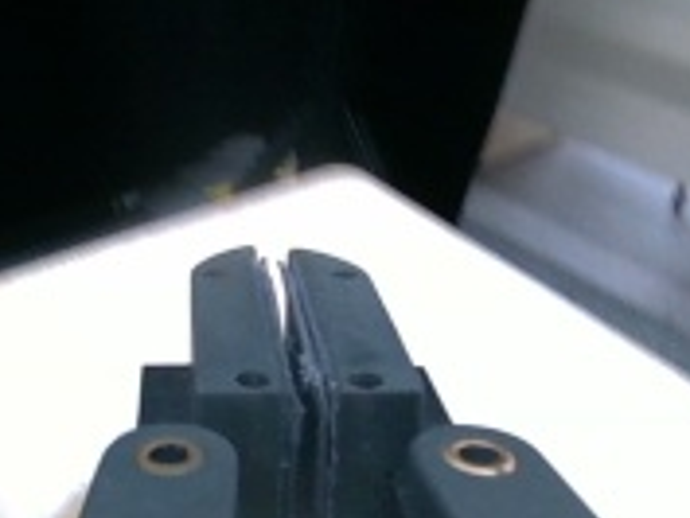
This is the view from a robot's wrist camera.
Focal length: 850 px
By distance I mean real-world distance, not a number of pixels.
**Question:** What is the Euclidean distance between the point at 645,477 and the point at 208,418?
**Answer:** ~449 mm

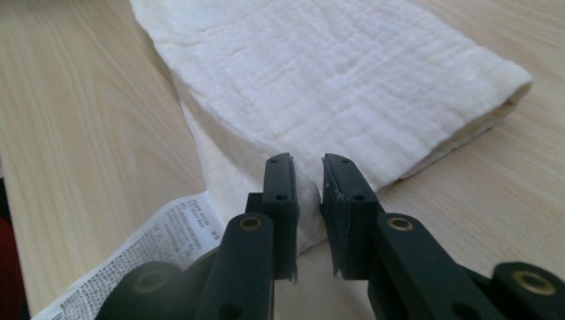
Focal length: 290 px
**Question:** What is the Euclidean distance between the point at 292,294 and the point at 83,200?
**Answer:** ~115 mm

